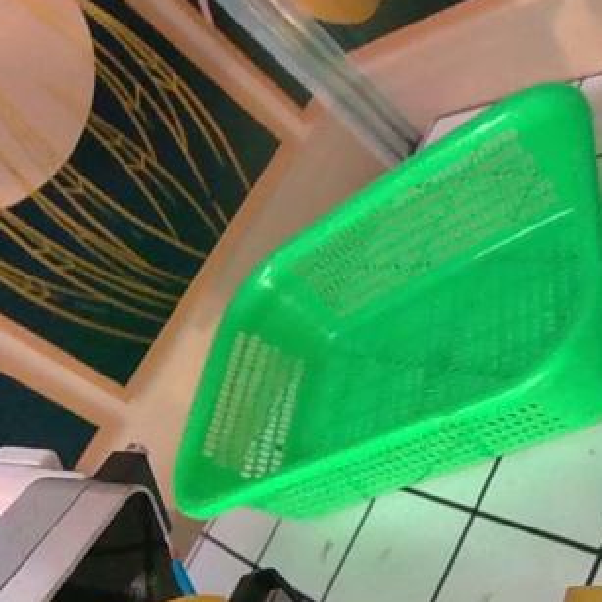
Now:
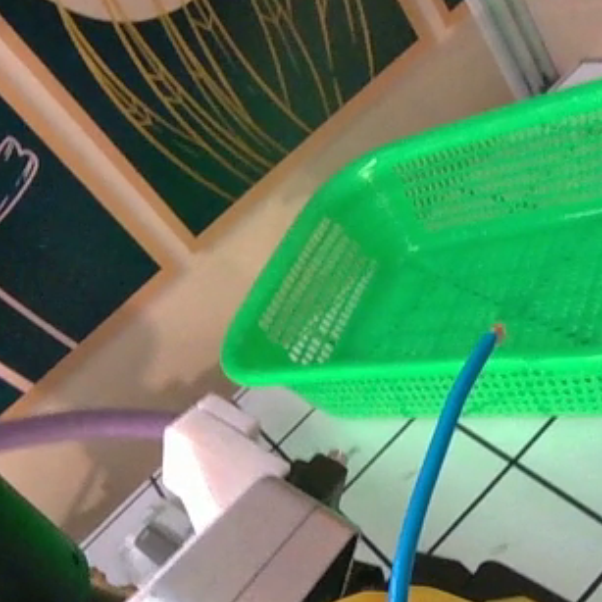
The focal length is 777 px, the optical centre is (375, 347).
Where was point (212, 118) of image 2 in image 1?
[108, 272]
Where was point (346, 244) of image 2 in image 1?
[267, 351]
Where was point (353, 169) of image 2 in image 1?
[254, 279]
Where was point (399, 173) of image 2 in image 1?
[296, 271]
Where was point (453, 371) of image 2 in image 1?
[394, 442]
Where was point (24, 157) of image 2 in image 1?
out of view
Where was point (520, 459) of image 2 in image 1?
[480, 507]
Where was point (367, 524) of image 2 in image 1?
out of view
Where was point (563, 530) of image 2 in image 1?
[537, 563]
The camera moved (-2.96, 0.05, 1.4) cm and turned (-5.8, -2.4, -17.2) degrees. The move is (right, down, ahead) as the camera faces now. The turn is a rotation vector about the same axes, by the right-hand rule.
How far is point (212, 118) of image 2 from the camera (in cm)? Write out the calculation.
Same point in image 1: (108, 272)
Lens distortion: small
Corrected for the turn = (108, 272) rotated by (5.8, 2.4, 17.2) degrees = (184, 122)
Shift in x = 184 - 212 = -28 px
Pixels from centre = 184 - 375 = -191 px
Depth = (focal length · move right - pixels from centre · move ahead) / shift = (777 · (-2.96) - (-191) · 1.4) / (-28) = (-2299.92 - (-267.4)) / (-28) = -2032.52 / (-28) = 72.6 cm
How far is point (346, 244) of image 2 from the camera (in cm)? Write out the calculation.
Same point in image 1: (267, 351)
Lens distortion: small
Corrected for the turn = (267, 351) rotated by (5.8, 2.4, 17.2) degrees = (314, 246)
Shift in x = 314 - 346 = -32 px
Pixels from centre = 314 - 375 = -61 px
Depth = (focal length · move right - pixels from centre · move ahead) / shift = (777 · (-2.96) - (-61) · 1.4) / (-32) = (-2299.92 - (-85.4)) / (-32) = -2214.52 / (-32) = 69.2 cm
